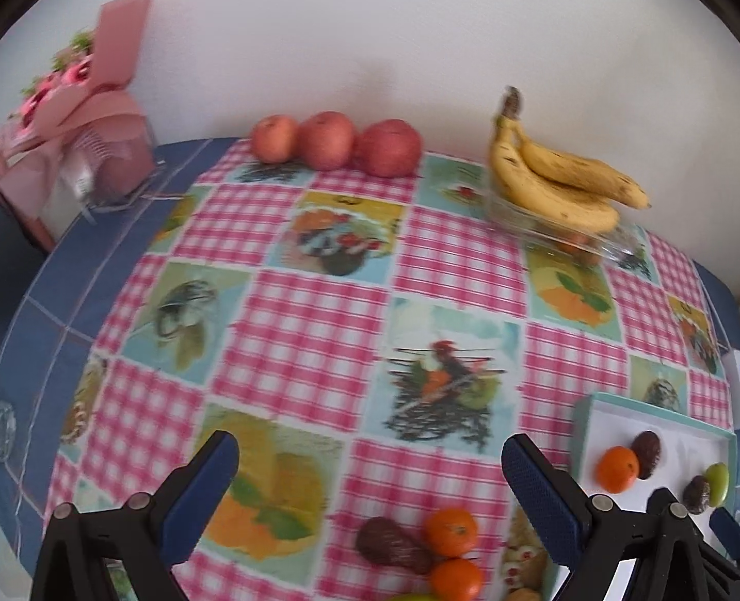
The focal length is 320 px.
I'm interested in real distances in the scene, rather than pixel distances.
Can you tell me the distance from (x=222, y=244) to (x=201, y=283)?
0.05 m

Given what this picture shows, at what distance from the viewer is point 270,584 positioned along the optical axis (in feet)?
0.46

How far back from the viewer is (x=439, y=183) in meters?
0.36

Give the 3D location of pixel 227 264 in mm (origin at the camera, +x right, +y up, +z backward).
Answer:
(-136, 37, -282)

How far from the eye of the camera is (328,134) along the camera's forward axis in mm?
327

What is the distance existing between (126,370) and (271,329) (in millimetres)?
150

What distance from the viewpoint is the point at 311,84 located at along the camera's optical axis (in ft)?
1.17

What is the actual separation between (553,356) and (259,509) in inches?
10.18

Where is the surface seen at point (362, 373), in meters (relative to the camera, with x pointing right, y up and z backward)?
(-0.006, -0.053, -0.229)

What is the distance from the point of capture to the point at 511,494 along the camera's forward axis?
178 millimetres

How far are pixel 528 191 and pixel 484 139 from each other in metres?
0.16

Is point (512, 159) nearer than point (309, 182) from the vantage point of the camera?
Yes

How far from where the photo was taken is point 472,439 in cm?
20.1

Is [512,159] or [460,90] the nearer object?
[512,159]

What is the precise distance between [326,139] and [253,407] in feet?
0.95

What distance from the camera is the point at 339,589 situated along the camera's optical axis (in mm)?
142

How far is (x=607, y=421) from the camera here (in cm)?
20.0

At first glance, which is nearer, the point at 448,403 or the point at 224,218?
the point at 448,403

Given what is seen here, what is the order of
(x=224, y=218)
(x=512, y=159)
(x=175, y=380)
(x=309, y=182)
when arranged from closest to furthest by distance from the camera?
(x=175, y=380)
(x=512, y=159)
(x=224, y=218)
(x=309, y=182)

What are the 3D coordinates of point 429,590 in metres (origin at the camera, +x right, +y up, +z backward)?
(0.041, -0.190, -0.141)

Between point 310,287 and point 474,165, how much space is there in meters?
0.28

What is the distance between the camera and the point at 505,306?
0.839 ft

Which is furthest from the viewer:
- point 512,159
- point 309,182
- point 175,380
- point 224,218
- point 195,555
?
point 309,182
